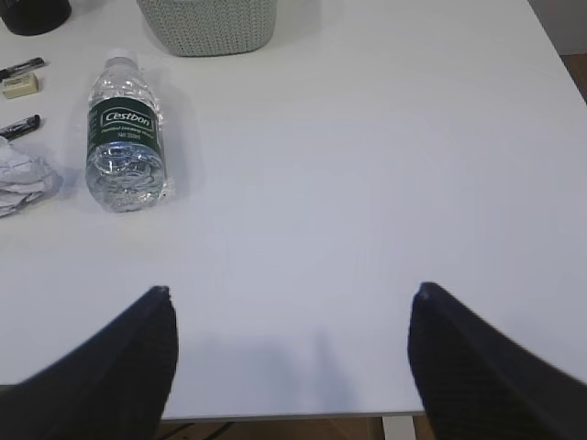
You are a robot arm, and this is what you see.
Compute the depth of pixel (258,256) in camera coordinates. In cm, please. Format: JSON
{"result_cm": 36.3}

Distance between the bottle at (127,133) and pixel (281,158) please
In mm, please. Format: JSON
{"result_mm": 134}

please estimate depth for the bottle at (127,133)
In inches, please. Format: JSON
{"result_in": 14.5}

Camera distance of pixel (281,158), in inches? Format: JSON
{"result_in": 16.5}

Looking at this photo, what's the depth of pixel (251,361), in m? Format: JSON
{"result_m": 0.317}

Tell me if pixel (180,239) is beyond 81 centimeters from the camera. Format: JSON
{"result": false}

